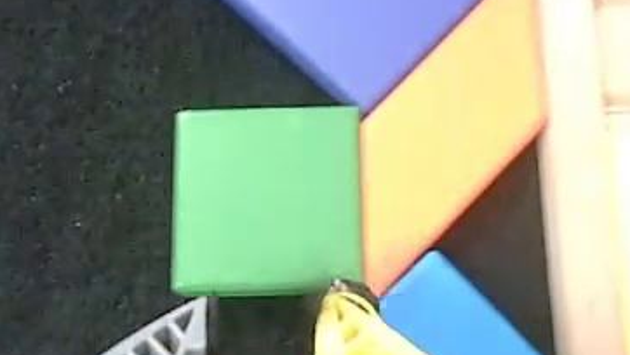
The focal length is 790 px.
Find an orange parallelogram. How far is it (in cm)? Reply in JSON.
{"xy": [449, 136], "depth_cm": 14.9}
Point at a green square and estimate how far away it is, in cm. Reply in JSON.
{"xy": [263, 199], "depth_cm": 14.6}
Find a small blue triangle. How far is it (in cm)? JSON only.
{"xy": [456, 326], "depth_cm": 14.2}
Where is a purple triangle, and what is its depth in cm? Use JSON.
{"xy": [364, 13], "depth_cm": 15.5}
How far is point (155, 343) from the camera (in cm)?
11.3
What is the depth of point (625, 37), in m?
0.152
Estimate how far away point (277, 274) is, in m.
0.142
